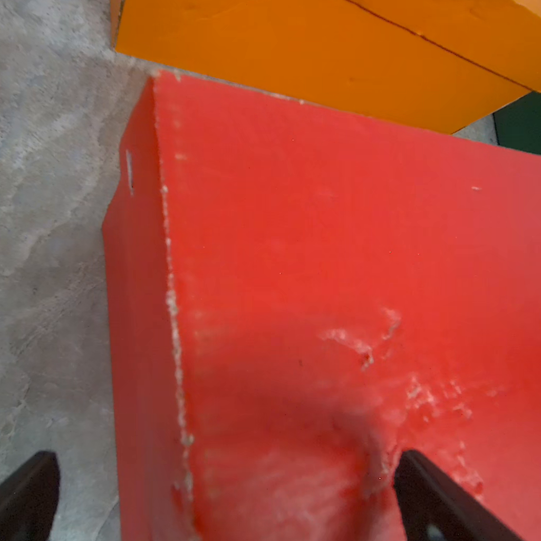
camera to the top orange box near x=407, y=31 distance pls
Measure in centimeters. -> Approx. 22.1 cm
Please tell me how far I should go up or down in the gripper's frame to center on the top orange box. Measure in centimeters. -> Up by 10.9 cm
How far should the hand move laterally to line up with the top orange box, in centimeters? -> Right by 11.1 cm
